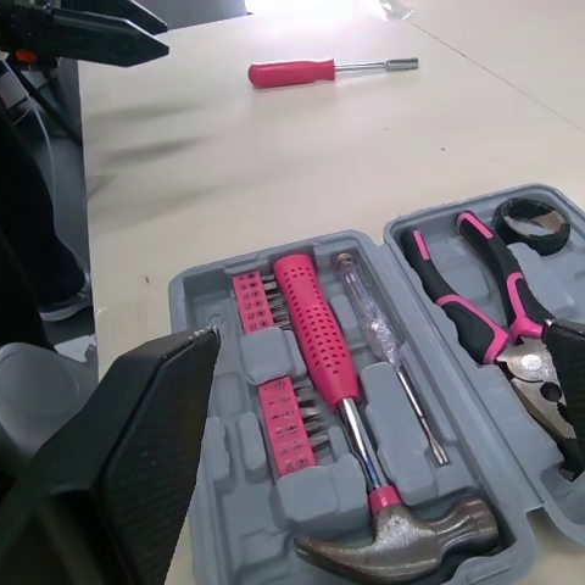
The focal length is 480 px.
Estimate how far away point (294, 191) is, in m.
0.361
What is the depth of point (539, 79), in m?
0.465
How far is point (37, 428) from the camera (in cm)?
30.6
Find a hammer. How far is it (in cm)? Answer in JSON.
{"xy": [410, 547], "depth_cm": 17.6}
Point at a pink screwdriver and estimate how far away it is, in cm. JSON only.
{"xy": [279, 73], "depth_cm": 48.0}
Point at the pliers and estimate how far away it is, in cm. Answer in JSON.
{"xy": [525, 360], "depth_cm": 22.4}
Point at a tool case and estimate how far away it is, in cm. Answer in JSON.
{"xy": [250, 508], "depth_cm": 19.3}
